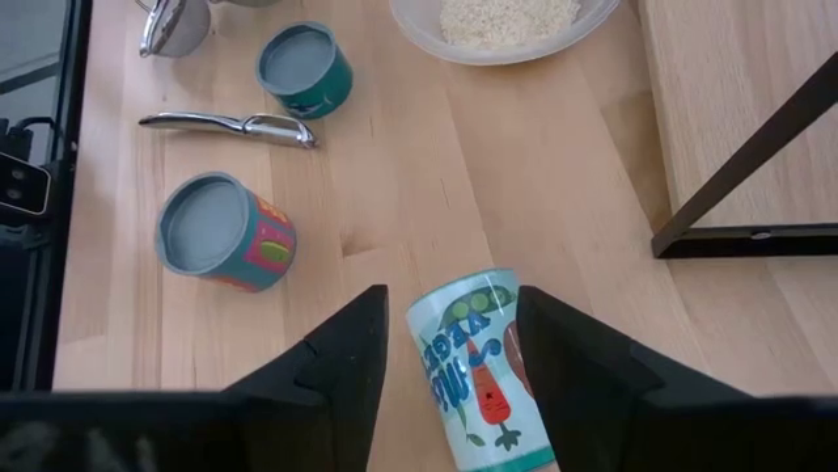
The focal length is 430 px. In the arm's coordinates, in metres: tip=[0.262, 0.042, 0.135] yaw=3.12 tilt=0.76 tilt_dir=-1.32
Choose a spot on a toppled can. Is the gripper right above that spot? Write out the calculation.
Toppled can: at (478, 371)
Going straight down, the gripper lands at: (491, 345)
Offset right in the image ≈ -0.007 m
Offset up in the image ≈ -0.010 m
Image right, in the arm's axes = (cos(yaw), sin(yaw)) = (cos(3.12), sin(3.12)) = (-1.000, 0.022)
Image up, in the arm's axes = (-sin(yaw), cos(yaw)) = (-0.022, -1.000)
Move = offset right × image right + offset up × image up = -0.007 × (-1.000, 0.022) + (-0.010) × (-0.022, -1.000) = (0.007, 0.010) m
Goal = tip + move = (0.262, 0.042) + (0.007, 0.010) = (0.269, 0.052) m
Distance to move = √(0.007² + 0.010²) = 0.012 m
Lined up (within 0.02 m)? 0.012 < 0.02, so yes
